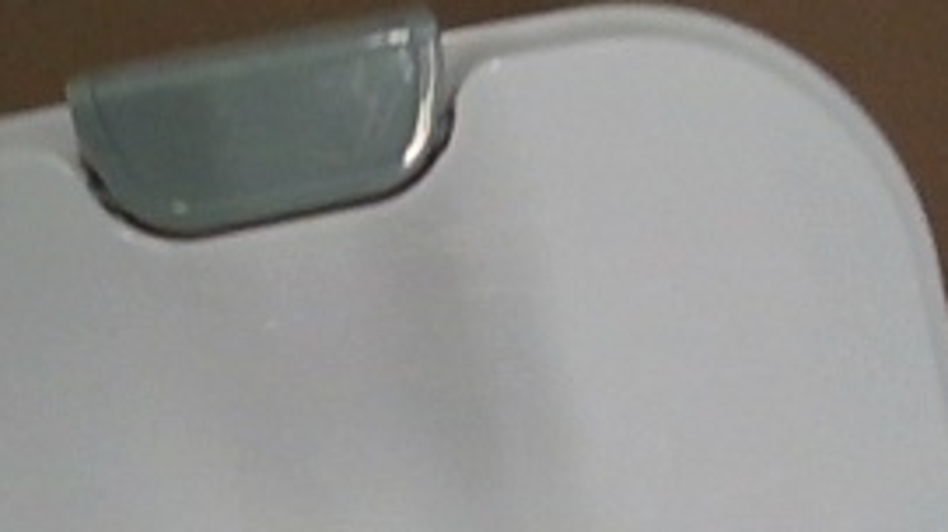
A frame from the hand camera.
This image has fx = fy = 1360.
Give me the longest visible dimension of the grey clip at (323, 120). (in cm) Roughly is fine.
6 centimeters

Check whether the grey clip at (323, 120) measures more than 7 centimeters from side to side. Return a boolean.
false

